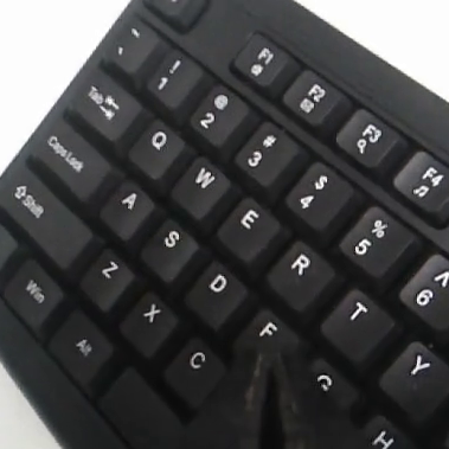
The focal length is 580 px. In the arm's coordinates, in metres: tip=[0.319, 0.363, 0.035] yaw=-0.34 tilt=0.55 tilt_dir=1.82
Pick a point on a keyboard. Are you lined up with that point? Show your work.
Keyboard: pixel (235, 178)
Where the gripper would land: (302, 405)
Error right in the image ≈ -0.021 m
Error up in the image ≈ 0.060 m
Image right, in the arm's axes = (cos(yaw), sin(yaw)) = (cos(-0.34), sin(-0.34)) = (0.943, -0.333)
Image up, in the arm's axes = (-sin(yaw), cos(yaw)) = (0.333, 0.943)
Move = error right × image right + error up × image up = -0.021 × (0.943, -0.333) + 0.060 × (0.333, 0.943) = (0.000, 0.064) m
Target = tip + move = (0.319, 0.363) + (0.000, 0.064) = (0.319, 0.427) m
Length of the move = √(0.000² + 0.064²) = 0.064 m
Lined up (within 0.02 m)? 0.064 ≥ 0.02, so no
